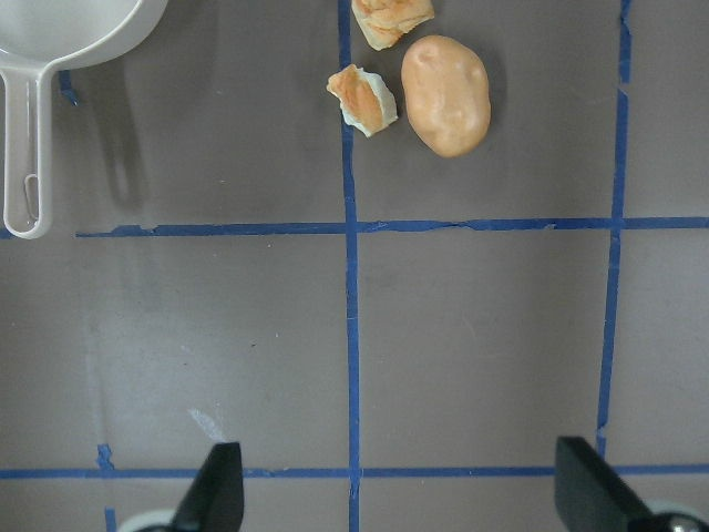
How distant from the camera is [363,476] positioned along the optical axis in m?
0.50

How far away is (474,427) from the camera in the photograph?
0.49m

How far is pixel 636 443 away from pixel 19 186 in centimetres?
57.9

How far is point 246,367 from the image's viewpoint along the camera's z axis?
1.593 feet

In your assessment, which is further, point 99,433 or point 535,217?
point 99,433

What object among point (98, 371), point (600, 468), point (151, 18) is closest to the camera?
point (600, 468)

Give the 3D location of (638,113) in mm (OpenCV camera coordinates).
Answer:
(241, -131, 440)

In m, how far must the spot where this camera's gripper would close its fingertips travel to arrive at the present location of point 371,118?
0.31

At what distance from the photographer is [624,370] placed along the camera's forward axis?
0.48 meters

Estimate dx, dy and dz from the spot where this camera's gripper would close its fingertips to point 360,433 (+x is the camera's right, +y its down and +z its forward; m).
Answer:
(-0.008, 0.104, 0.335)

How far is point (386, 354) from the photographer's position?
481mm

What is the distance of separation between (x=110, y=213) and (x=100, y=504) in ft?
0.96

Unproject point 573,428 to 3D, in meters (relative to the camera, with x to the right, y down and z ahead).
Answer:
(0.207, 0.155, 0.491)

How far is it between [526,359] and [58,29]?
50.6cm

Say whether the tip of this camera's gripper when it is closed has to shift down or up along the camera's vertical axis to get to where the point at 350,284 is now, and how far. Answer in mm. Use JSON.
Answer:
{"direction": "up", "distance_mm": 41}

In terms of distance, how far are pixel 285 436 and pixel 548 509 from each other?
269 millimetres

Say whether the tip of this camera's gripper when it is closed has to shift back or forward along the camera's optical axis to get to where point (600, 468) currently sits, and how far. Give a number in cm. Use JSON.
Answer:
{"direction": "back", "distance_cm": 3.6}

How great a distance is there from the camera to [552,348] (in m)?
0.48

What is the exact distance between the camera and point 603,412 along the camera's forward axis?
0.49 m

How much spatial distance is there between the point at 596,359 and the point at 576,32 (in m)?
0.29

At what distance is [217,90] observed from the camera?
0.44 meters

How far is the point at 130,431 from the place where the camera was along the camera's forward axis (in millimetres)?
498

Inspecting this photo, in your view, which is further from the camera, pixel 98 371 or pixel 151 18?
pixel 98 371

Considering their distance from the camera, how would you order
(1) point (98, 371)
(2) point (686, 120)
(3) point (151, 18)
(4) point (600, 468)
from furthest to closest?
1. (1) point (98, 371)
2. (2) point (686, 120)
3. (3) point (151, 18)
4. (4) point (600, 468)

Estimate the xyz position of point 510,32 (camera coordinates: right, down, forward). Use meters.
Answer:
(0.128, -0.195, 0.431)

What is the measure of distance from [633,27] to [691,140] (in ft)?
0.36

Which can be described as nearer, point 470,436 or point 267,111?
point 267,111
